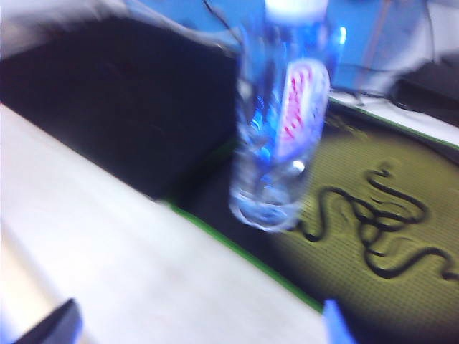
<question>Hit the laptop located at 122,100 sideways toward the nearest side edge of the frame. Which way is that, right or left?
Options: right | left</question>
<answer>left</answer>
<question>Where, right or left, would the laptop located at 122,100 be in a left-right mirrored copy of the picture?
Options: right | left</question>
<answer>right</answer>
